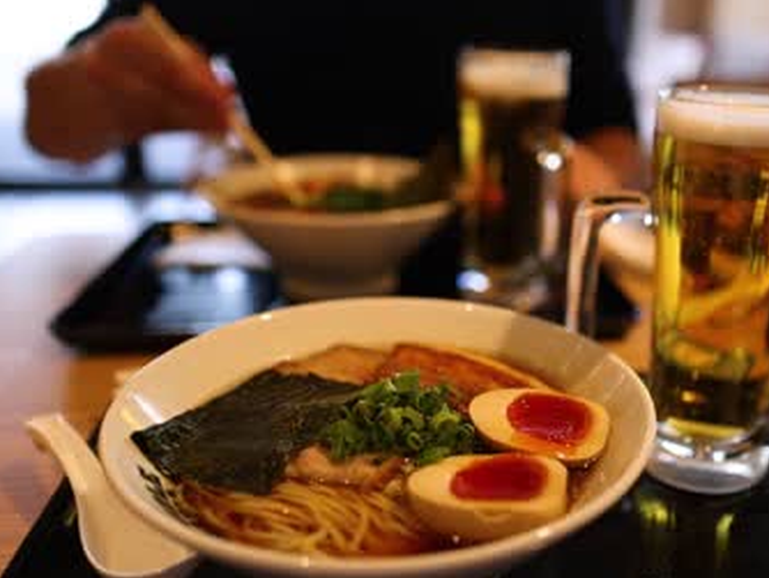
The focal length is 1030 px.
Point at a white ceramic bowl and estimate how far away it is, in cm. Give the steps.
Location: (330, 236)
Edges: (199, 189), (424, 238)
Apparent size = √((424 - 199)² + (238 - 189)²) = 230 px
True size ≈ 14.4 cm
Distance from the camera = focal length · true size / apparent size = 1030 · 14.4 / 230 = 64.5 cm
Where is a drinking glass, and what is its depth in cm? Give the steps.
Location: (714, 270)
Edges: (696, 491), (733, 90)
Apparent size = √((733 - 696)² + (491 - 90)²) = 403 px
True size ≈ 19.5 cm
Distance from the camera = focal length · true size / apparent size = 1030 · 19.5 / 403 = 49.8 cm
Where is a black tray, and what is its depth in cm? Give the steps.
Location: (245, 291)
Edges: (51, 323), (613, 286)
Apparent size = √((613 - 51)² + (323 - 286)²) = 563 px
True size ≈ 36.2 cm
Distance from the camera = focal length · true size / apparent size = 1030 · 36.2 / 563 = 66.2 cm
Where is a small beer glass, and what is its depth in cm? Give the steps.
Location: (512, 171)
Edges: (507, 305), (514, 51)
Apparent size = √((514 - 507)² + (305 - 51)²) = 254 px
True size ≈ 18.2 cm
Distance from the camera = focal length · true size / apparent size = 1030 · 18.2 / 254 = 73.8 cm
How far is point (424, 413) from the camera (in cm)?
43.3
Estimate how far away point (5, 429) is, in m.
0.52
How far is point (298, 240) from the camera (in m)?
0.63
